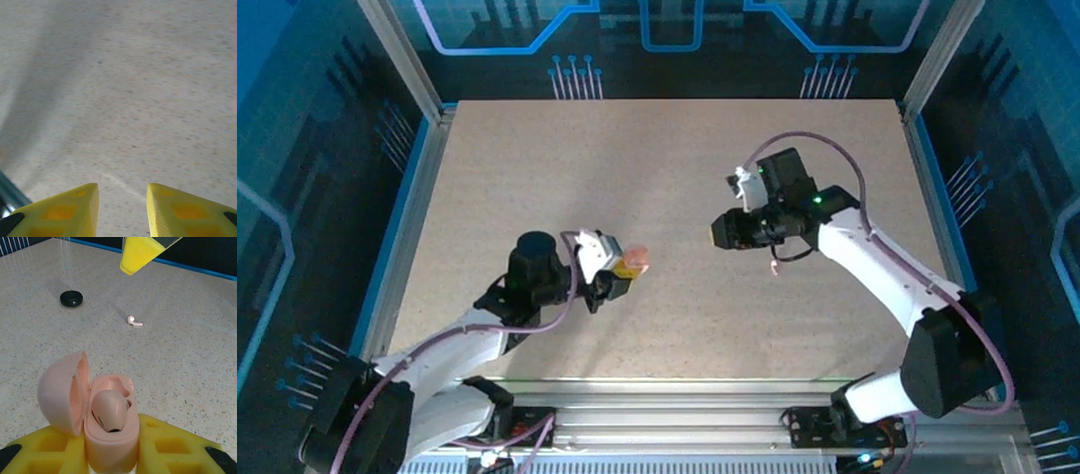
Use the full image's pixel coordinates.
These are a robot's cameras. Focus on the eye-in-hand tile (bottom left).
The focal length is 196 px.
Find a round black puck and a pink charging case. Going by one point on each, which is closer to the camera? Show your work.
Round black puck: at (71, 299), depth ≈ 40.9 cm
Pink charging case: at (109, 440), depth ≈ 6.2 cm
Compare the depths: 6.2 < 40.9
Answer: pink charging case
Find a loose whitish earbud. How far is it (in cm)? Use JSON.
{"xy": [131, 319], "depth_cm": 38.2}
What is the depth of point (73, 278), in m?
0.514
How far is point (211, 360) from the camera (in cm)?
32.9
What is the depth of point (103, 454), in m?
0.064
